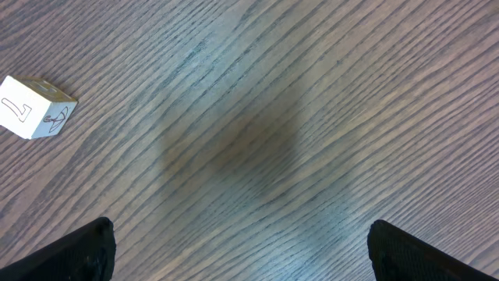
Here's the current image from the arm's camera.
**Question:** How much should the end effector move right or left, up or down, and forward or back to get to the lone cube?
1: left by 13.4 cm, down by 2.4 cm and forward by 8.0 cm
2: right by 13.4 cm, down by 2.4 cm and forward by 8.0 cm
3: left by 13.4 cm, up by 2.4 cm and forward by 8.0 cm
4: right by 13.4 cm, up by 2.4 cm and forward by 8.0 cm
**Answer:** 3

